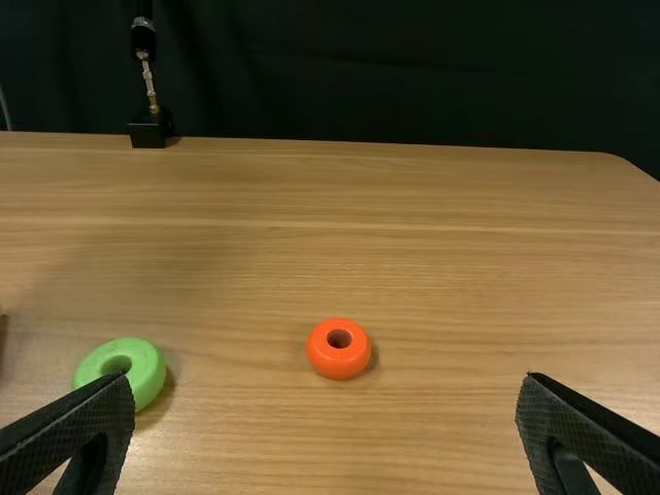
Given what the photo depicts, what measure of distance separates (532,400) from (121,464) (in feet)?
0.310

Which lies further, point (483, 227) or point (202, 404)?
point (483, 227)

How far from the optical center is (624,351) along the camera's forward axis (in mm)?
297

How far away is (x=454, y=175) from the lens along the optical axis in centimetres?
52.7

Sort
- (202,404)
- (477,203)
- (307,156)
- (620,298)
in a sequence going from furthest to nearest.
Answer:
(307,156)
(477,203)
(620,298)
(202,404)

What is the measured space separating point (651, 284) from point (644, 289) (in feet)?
0.044

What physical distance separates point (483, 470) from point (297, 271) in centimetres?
20.4

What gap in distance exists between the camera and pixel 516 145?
697mm

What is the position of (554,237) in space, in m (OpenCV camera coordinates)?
(0.242, -0.012, 0.417)

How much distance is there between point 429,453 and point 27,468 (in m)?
0.214

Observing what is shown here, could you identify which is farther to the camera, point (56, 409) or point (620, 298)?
point (620, 298)

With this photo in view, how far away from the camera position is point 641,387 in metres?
0.271

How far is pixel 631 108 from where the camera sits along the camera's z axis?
0.649 meters

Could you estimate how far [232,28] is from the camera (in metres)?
0.629

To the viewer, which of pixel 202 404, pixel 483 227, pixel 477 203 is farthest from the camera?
pixel 477 203

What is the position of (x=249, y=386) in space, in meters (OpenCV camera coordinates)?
(-0.048, 0.089, 0.260)

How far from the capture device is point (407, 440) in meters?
0.235

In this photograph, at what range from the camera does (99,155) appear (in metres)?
0.538

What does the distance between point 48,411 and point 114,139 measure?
0.602 m

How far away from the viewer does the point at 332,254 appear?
0.379 metres

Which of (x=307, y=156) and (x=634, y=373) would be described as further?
(x=307, y=156)

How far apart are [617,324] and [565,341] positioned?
56 millimetres

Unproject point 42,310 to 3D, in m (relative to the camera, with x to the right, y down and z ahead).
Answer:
(-0.217, 0.048, 0.306)
